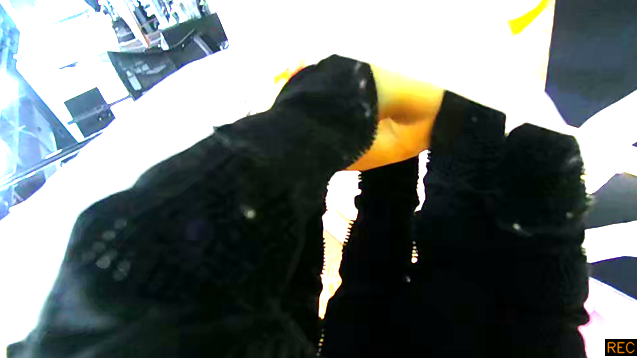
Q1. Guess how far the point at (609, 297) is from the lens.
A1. Roughly 231 mm

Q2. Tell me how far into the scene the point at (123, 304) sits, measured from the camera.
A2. Roughly 58 mm

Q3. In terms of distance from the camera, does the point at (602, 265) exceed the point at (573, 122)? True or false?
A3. False

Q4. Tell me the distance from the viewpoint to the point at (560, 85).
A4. Roughly 166 mm

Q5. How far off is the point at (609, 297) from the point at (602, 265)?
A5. Roughly 125 mm

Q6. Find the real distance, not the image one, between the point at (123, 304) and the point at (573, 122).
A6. Roughly 198 mm

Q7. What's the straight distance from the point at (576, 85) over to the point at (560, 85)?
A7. Roughly 7 mm

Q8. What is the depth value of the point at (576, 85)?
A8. Roughly 160 mm

